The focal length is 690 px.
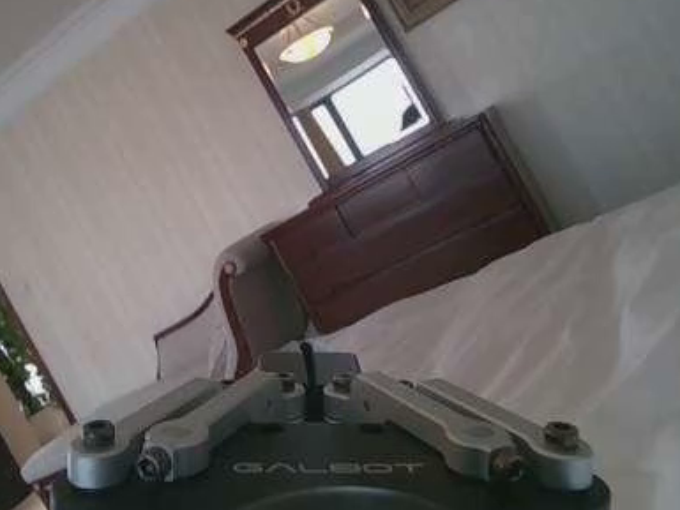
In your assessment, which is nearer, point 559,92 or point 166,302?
point 559,92

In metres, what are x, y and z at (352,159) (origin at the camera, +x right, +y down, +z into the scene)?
(0.057, -0.484, 3.501)

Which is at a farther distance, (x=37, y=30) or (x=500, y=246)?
(x=37, y=30)

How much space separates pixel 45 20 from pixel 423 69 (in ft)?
6.618

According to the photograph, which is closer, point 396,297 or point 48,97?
point 396,297

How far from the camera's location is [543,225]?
9.505 feet

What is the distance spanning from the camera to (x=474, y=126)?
9.416 feet

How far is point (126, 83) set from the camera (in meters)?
3.765

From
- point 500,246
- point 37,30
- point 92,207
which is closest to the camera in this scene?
point 500,246

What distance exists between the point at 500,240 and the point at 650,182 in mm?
779

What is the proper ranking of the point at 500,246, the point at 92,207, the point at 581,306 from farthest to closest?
the point at 92,207, the point at 500,246, the point at 581,306

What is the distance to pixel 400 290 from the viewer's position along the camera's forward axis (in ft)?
10.275

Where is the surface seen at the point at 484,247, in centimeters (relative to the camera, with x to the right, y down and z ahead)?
(59.9, -3.4, 298.1)

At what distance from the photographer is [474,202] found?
2947 millimetres

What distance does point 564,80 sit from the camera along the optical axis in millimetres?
3167

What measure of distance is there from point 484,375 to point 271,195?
9.415ft

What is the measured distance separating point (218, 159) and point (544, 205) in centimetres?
170.2

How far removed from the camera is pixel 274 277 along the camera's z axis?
3.355 metres

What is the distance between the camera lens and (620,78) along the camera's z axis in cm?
310.6

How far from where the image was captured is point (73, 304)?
13.890 ft

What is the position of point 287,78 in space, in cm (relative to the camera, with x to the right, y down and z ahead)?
(-27.3, -90.5, 348.8)

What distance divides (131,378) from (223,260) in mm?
1591

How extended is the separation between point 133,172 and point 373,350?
117.16 inches
